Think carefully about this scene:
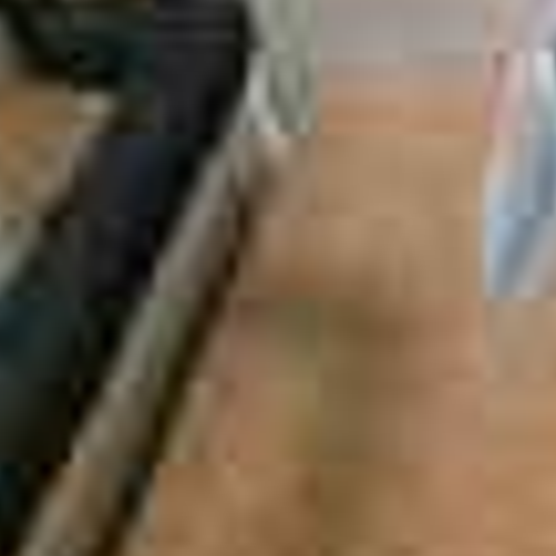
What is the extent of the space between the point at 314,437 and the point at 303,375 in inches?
1.13

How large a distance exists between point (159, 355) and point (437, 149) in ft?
0.51

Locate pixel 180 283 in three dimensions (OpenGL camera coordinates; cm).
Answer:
(-4.1, -0.2, -45.9)

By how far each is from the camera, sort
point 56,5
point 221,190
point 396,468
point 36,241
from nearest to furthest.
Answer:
point 36,241 → point 56,5 → point 396,468 → point 221,190

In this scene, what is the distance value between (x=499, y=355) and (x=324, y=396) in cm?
6.7

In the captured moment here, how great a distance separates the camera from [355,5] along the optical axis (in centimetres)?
51.6

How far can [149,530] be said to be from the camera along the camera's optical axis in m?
0.39

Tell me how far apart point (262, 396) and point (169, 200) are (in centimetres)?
15.5

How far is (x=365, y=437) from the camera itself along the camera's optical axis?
0.39 m

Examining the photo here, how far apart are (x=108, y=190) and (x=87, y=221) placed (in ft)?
0.04

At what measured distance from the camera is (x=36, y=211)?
36.0cm

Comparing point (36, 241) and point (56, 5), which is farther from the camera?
point (56, 5)

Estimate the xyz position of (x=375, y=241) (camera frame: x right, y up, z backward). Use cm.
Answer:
(4.1, 1.5, -45.5)

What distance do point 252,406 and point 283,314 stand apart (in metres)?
0.04

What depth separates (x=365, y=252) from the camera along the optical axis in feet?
1.49

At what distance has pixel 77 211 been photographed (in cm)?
26.8

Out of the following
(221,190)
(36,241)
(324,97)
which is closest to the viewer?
(36,241)

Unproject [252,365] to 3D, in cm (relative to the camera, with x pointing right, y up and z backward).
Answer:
(-1.0, -3.5, -42.9)

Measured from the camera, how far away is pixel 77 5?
1.106ft

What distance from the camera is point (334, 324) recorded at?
17.02 inches

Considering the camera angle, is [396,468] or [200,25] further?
[396,468]

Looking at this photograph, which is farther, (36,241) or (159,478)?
(159,478)

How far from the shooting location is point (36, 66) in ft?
1.13
